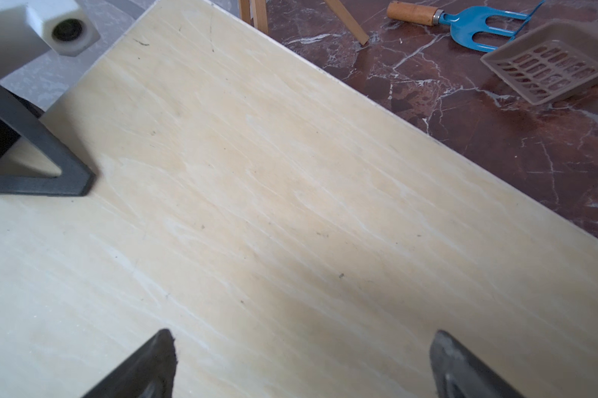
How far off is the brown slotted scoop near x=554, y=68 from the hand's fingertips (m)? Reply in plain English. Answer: Straight-line range from the fingertips to the brown slotted scoop near x=554, y=68: 0.393 m.
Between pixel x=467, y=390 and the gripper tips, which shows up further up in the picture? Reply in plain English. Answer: In the picture, the gripper tips appear further up.
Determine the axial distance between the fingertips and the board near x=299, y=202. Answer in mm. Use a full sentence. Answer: Depth-wise, along the approach, the board near x=299, y=202 lies in front of the fingers by 85 mm.
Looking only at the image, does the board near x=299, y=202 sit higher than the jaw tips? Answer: Yes.
